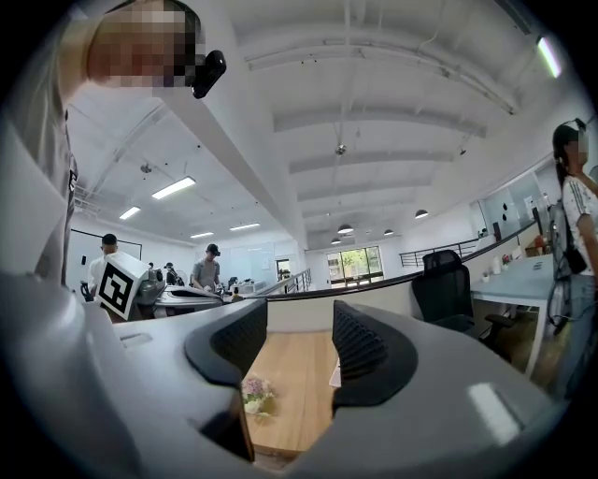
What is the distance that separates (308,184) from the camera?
4414mm

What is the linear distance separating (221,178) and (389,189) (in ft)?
18.844

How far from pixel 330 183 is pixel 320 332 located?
14.492 ft

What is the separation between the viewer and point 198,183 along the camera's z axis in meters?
3.359

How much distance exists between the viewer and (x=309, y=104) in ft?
6.093

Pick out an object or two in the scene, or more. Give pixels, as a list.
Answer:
- calculator (334, 374)

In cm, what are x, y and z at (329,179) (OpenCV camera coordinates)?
(96.4, -177.7, 422.0)

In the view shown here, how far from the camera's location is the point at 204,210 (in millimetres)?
4889

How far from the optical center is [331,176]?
4.062 m

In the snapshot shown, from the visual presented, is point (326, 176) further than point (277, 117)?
Yes

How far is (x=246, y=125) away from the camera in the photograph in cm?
115.1

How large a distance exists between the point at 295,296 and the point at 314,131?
9.810 feet

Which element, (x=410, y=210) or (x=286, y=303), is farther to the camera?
(x=410, y=210)

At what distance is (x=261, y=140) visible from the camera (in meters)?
1.582

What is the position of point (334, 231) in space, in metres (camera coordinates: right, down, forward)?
(1.799, -0.212, 6.881)

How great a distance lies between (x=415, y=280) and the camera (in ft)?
2.793

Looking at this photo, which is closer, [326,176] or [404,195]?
[326,176]

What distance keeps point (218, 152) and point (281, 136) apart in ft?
6.803
